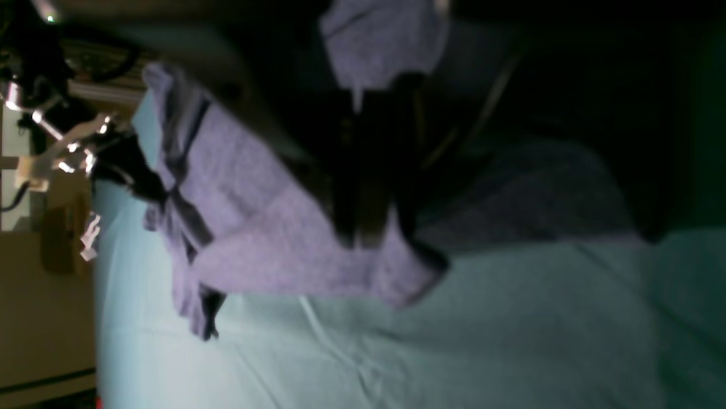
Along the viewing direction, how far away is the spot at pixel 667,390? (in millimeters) 132
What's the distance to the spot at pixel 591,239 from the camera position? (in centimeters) 14.3
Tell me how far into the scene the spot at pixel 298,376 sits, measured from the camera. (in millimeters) 323
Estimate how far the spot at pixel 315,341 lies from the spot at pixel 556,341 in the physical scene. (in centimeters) 19.2
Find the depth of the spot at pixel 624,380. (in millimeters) 142
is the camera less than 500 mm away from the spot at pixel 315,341 Yep.
